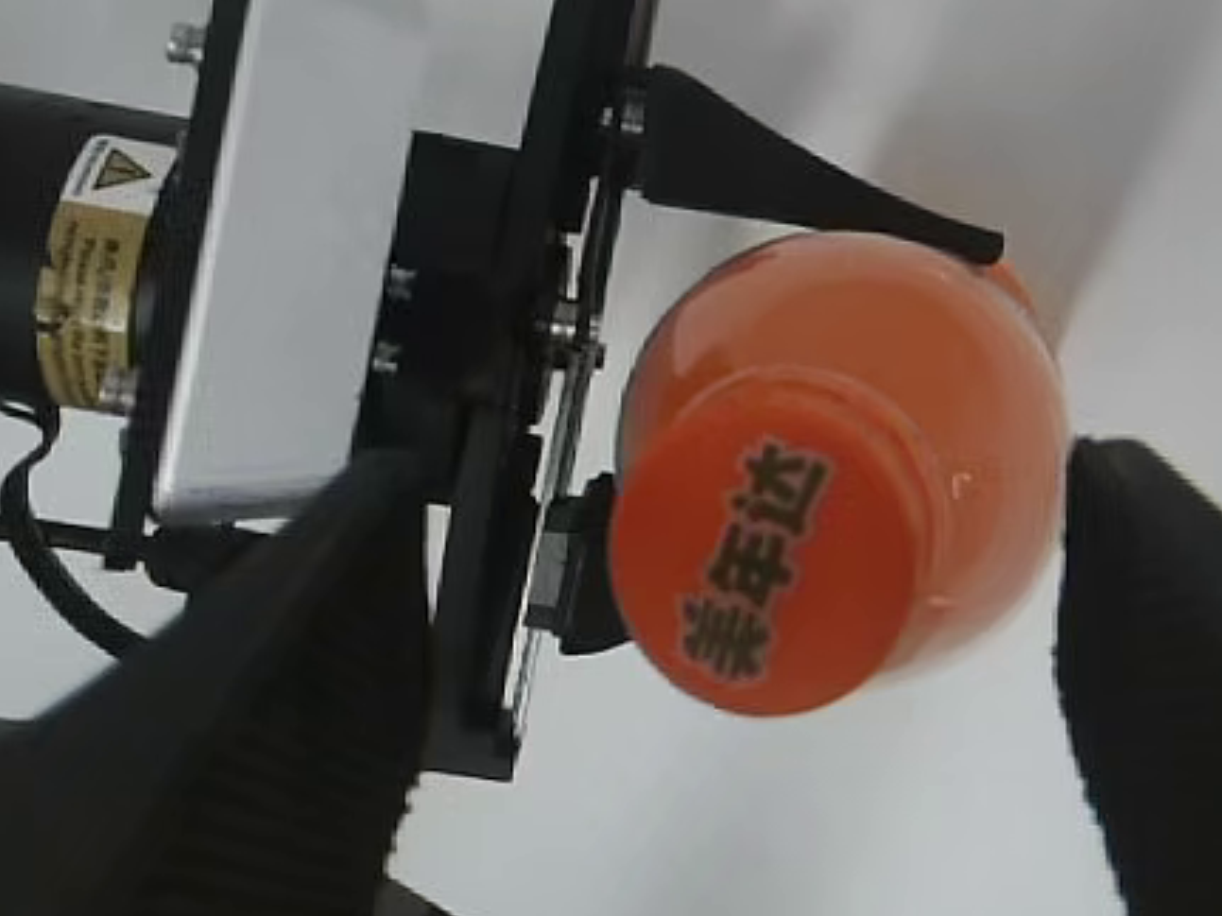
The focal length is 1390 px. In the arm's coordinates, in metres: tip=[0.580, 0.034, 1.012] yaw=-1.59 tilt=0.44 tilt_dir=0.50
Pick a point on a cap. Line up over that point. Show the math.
Cap: at (766, 560)
Spot straight below the gripper: (764, 540)
Gap right in the picture ≈ 0.000 m
Gap up in the picture ≈ -0.002 m
Picture right, in the arm's axes = (cos(yaw), sin(yaw)) = (cos(-1.59), sin(-1.59)) = (-0.019, -1.000)
Picture up, in the arm's axes = (-sin(yaw), cos(yaw)) = (1.000, -0.019)
Move = gap right × picture right + gap up × picture up = 0.000 × (-0.019, -1.000) + (-0.002) × (1.000, -0.019) = (-0.002, 0.000) m
Target = tip + move = (0.580, 0.034) + (-0.002, 0.000) = (0.578, 0.034) m
Distance to move = √((-0.002)² + 0.000²) = 0.002 m
Already lined up (within 0.02 m)? 0.002 < 0.02, so yes
